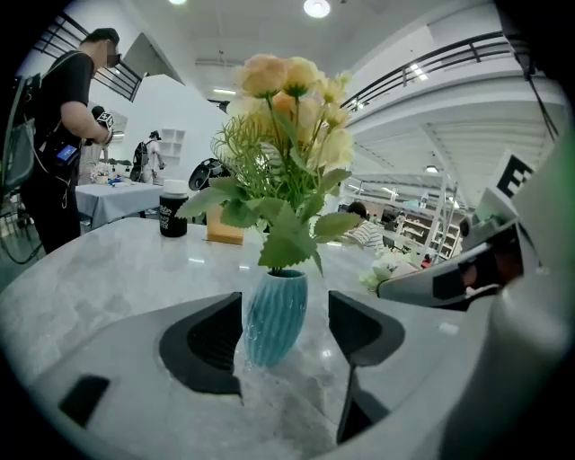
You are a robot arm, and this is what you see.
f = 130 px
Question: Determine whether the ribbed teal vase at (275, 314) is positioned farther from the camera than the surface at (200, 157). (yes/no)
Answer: No.

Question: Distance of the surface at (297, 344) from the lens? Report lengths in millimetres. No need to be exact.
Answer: 150 millimetres.

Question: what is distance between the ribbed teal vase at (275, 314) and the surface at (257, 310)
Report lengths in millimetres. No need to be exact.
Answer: 15 millimetres.

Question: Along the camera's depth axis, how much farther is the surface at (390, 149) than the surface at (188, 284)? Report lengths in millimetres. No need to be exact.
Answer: 2378 millimetres.

